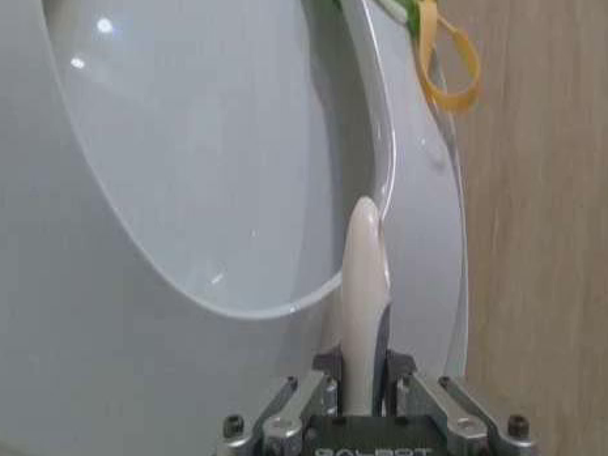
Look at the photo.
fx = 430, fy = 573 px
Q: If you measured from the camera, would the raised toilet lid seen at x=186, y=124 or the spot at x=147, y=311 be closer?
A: The spot at x=147, y=311.
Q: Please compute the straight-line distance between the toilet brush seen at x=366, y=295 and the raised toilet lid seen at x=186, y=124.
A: 141 millimetres.
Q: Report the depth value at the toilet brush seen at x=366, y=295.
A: 185 millimetres.
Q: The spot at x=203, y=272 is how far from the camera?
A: 253 millimetres.
